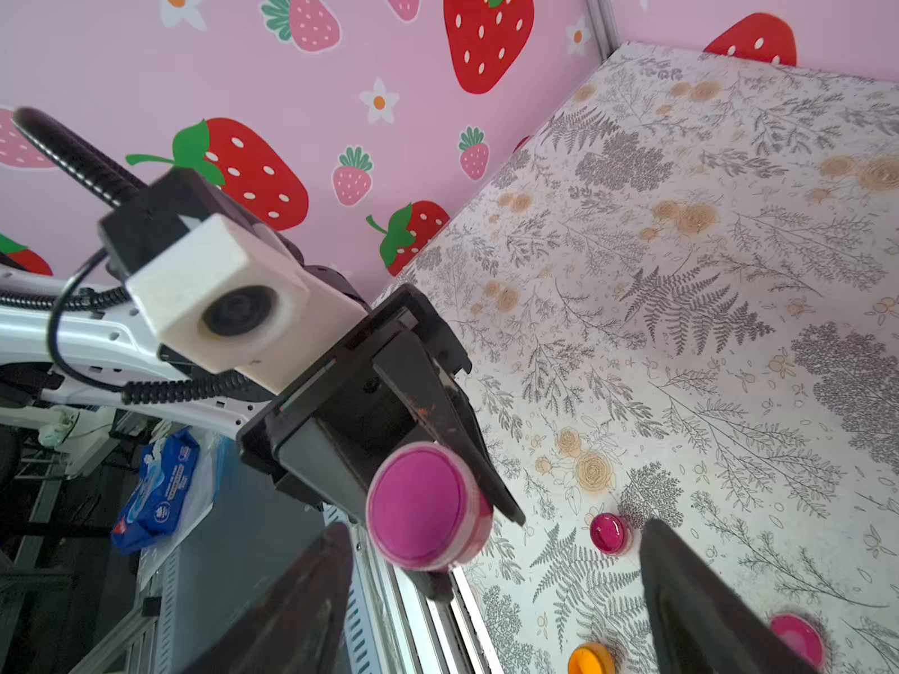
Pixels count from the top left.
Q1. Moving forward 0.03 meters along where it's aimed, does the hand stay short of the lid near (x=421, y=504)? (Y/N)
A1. N

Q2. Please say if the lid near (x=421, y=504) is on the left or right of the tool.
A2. Should be left.

